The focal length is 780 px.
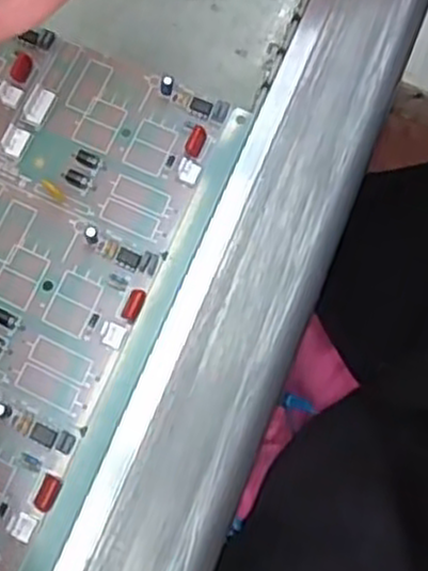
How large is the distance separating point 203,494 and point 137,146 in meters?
0.137

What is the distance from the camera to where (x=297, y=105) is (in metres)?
0.325

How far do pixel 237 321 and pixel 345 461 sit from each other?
97 millimetres

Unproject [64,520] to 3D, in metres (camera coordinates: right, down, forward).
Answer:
(-0.054, 0.081, 0.291)

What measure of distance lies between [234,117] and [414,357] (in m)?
0.120

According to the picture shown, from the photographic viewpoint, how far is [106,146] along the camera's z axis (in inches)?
12.85

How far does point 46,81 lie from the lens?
1.074 ft

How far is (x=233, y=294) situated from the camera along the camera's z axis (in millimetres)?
307

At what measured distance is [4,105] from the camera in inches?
12.72

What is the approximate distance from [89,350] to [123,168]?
0.250 feet

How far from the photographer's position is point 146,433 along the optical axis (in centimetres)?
29.2

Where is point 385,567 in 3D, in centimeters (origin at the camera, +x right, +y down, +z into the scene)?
(6.2, 10.2, 33.2)

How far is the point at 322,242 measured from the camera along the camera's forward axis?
313 mm

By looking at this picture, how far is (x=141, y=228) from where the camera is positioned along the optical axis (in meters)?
0.320

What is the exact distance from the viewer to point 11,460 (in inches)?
11.61

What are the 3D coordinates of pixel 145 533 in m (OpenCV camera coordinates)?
(-0.025, 0.082, 0.285)

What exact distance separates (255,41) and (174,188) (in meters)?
0.173
